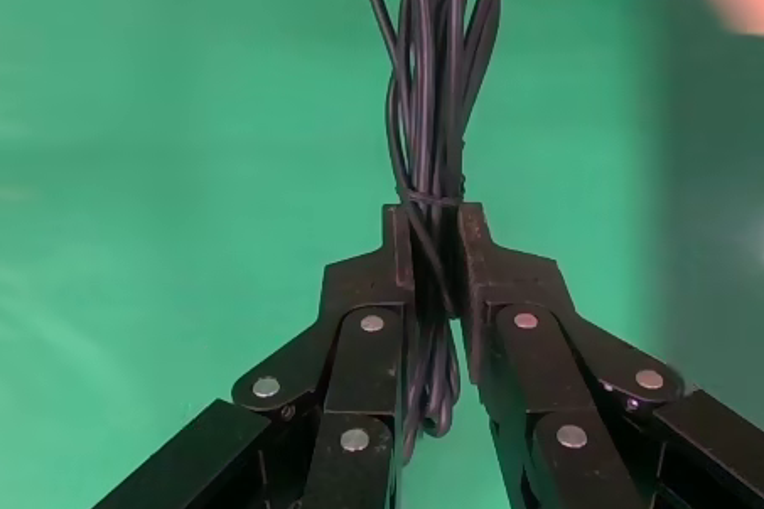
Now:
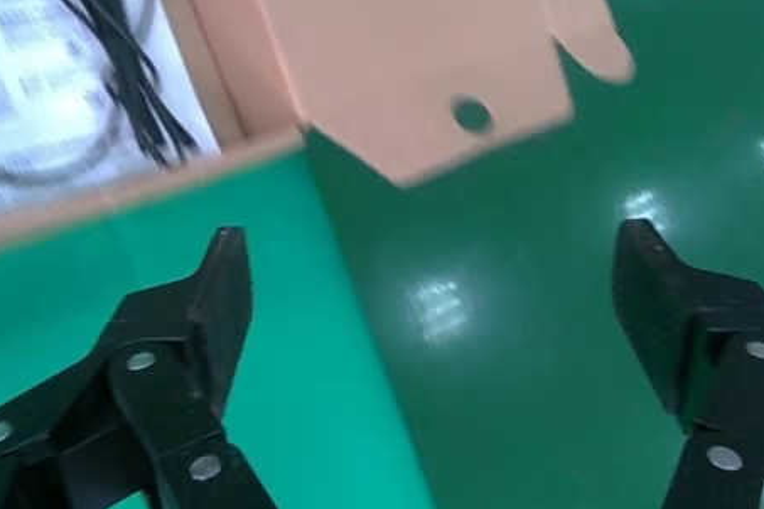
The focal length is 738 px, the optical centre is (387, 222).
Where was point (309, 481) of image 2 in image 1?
hidden
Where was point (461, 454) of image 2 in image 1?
[692, 350]
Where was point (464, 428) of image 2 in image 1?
[703, 327]
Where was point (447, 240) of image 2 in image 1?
[751, 137]
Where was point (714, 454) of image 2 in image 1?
on the gripper
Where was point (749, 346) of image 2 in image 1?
on the gripper
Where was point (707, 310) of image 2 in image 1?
on the gripper
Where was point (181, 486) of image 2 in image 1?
on the gripper
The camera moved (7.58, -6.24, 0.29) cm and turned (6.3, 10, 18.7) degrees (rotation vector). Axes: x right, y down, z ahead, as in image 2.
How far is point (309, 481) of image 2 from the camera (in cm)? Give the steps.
Same point in image 1: hidden, so can't triangulate
Depth ≈ 36.2 cm
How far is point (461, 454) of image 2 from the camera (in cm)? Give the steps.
Same point in image 1: (692, 350)
Lens distortion: small
With the camera's turn undone = (692, 350) rotated by (-6.3, -10, -18.7) degrees = (592, 343)
Parallax in x = 592 - 461 = 131 px
Pixels from centre = 592 - 387 = 205 px
Depth = (focal length · move right - pixels from centre · move ahead) / parallax = (738 · 7.58 - 205 · 0.29) / 131 = (5594.04 - 59.45) / 131 = 5534.59 / 131 = 42.2 cm
